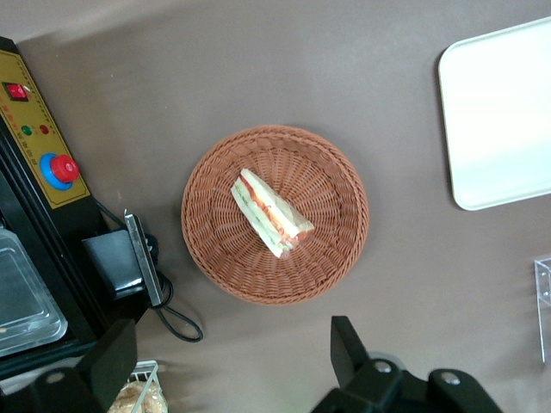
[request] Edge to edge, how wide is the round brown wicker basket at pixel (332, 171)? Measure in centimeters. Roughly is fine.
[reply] 29 cm
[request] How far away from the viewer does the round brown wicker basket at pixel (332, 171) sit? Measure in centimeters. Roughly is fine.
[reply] 53 cm
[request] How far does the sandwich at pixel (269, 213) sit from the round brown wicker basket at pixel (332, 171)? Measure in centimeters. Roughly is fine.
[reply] 13 cm
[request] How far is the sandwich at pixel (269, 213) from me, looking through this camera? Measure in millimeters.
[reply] 483 mm
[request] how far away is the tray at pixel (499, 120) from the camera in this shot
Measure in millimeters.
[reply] 523 mm
